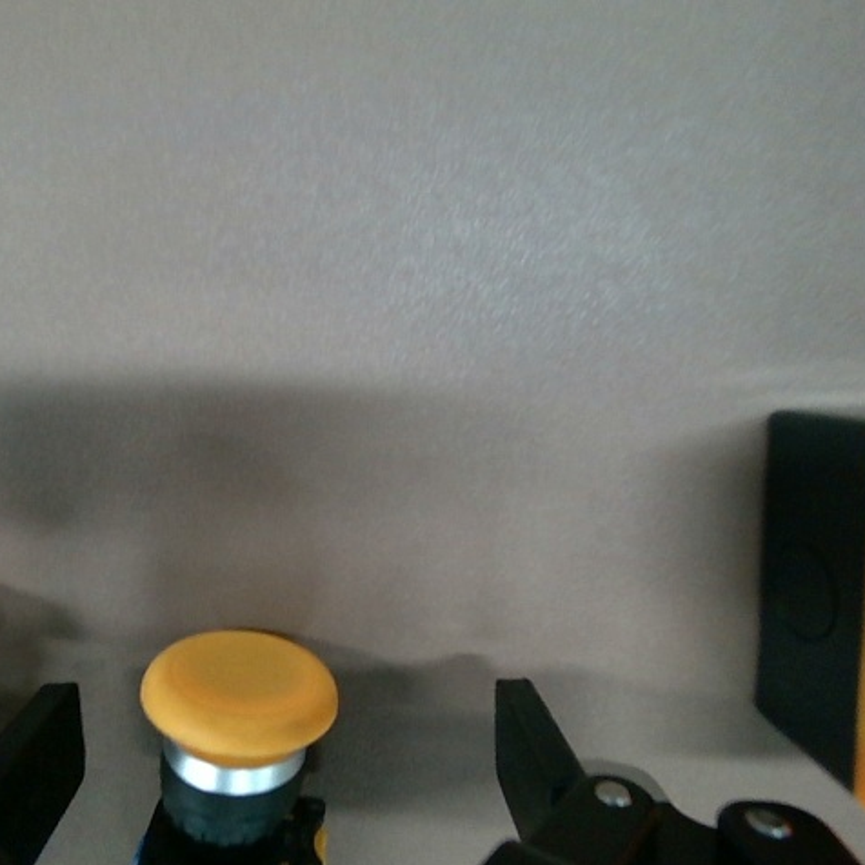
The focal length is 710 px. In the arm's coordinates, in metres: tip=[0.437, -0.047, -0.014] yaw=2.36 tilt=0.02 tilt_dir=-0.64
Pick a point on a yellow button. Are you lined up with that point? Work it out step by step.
Yellow button: at (244, 698)
Spot straight below the gripper: (288, 695)
Error right in the image: about -0.006 m
Error up in the image: about 0.013 m
Image right, in the arm's axes = (cos(yaw), sin(yaw)) = (cos(2.36), sin(2.36)) = (-0.710, 0.704)
Image up, in the arm's axes = (-sin(yaw), cos(yaw)) = (-0.704, -0.710)
Move = error right * image right + error up * image up = -0.006 * (-0.710, 0.704) + 0.013 * (-0.704, -0.710) = (-0.005, -0.013) m
Goal = tip + move = (0.437, -0.047) + (-0.005, -0.013) = (0.432, -0.060) m
Distance to move = sqrt((-0.005)^2 + (-0.013)^2) = 0.014 m
Lined up (within 0.02 m)? 0.014 < 0.02, so yes
